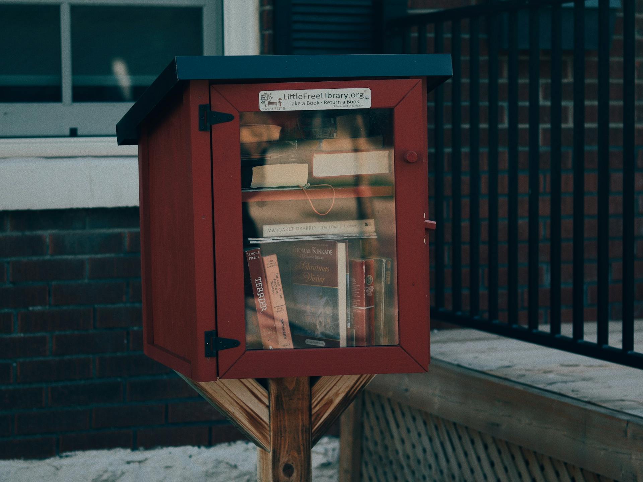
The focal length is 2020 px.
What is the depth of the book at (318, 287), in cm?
375.6
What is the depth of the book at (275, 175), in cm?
374.9
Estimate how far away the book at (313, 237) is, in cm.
375.2
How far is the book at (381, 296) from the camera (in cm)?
373.9
